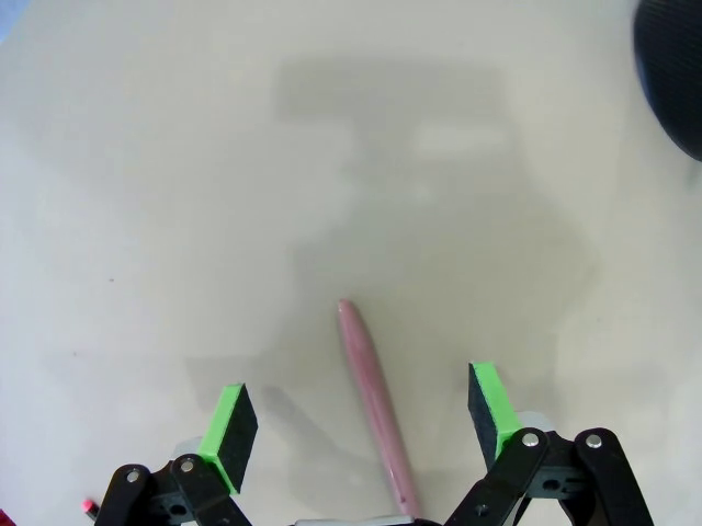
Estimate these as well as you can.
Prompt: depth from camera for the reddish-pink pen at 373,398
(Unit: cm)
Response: About 16cm.

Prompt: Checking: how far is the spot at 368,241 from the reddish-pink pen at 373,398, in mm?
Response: It's about 64mm.

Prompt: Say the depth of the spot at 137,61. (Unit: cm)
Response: Depth: 13cm.

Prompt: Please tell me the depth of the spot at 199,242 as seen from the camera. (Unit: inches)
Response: 6in from the camera.

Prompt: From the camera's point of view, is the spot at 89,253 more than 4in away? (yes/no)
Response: Yes

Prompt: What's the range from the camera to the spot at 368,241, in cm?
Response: Its depth is about 14cm.

